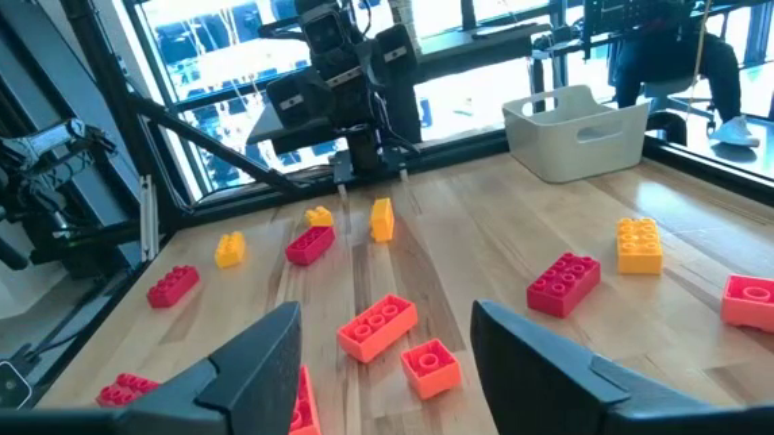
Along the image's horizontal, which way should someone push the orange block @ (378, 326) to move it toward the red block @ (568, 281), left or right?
Right
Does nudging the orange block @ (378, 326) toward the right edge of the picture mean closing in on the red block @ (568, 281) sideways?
Yes
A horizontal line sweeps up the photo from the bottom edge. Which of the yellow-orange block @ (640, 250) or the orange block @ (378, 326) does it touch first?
The orange block
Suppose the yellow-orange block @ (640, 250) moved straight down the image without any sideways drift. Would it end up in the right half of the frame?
Yes
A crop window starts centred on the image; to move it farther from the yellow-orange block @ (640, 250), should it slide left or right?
Left
